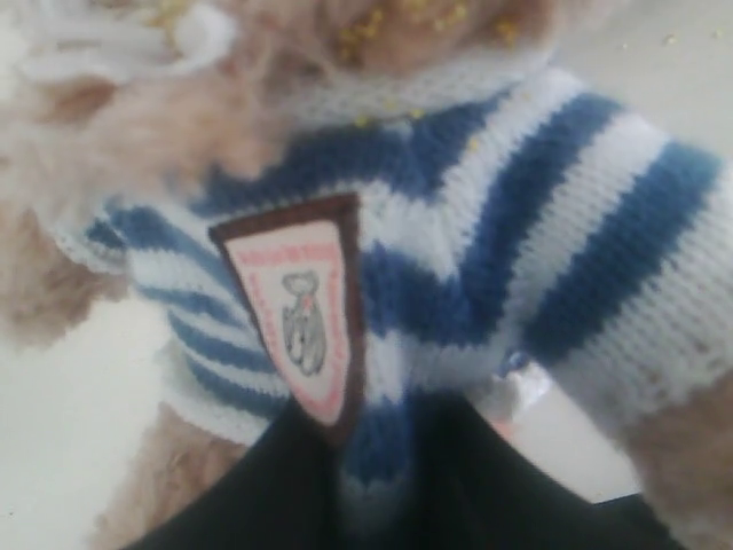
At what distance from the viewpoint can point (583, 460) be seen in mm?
296

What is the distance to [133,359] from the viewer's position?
0.313 metres

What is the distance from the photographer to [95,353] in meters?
0.316

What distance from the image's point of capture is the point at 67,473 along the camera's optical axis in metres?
0.353

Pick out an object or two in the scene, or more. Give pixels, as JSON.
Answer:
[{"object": "chest badge", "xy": [305, 311]}, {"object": "grip", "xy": [460, 487]}]

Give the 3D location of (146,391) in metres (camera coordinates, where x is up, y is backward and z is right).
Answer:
(-0.080, -0.321, -0.123)

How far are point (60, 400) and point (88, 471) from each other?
5.3 centimetres

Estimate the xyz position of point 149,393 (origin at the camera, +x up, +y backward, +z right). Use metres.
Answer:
(-0.081, -0.321, -0.121)

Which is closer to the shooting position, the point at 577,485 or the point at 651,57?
the point at 651,57

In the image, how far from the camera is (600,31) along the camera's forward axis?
9.01 inches

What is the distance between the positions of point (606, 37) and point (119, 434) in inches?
12.90

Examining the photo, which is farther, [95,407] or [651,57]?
[95,407]

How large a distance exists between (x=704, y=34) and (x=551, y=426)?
0.631ft

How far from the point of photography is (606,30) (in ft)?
0.749

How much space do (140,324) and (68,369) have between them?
0.058 meters

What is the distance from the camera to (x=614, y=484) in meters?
0.299

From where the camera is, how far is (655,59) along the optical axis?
9.01 inches
